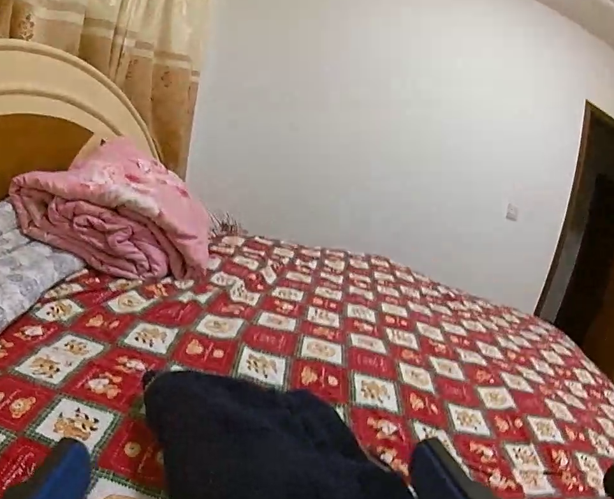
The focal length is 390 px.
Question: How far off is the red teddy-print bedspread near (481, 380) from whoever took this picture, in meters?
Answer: It's roughly 0.77 m from the lens.

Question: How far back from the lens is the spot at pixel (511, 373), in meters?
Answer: Looks like 0.84 m.

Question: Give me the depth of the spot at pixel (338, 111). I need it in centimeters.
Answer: It's about 219 cm away.

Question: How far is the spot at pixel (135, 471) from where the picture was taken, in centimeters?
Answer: It's about 31 cm away.

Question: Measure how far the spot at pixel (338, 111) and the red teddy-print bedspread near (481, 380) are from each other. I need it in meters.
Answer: I'd say 1.79 m.

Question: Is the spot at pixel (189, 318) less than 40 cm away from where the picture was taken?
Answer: No

